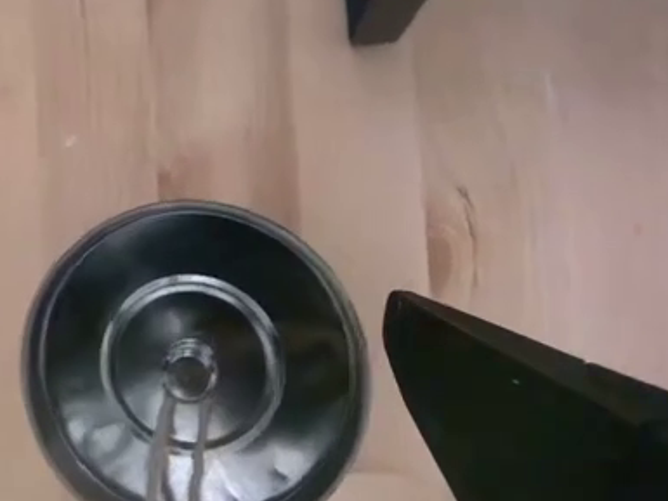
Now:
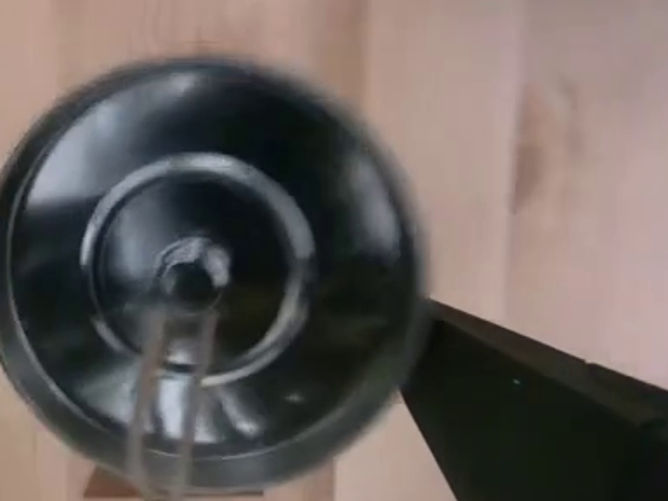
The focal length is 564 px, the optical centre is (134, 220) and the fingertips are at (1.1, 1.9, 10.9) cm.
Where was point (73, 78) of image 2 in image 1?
[58, 208]
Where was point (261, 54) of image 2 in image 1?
[212, 179]
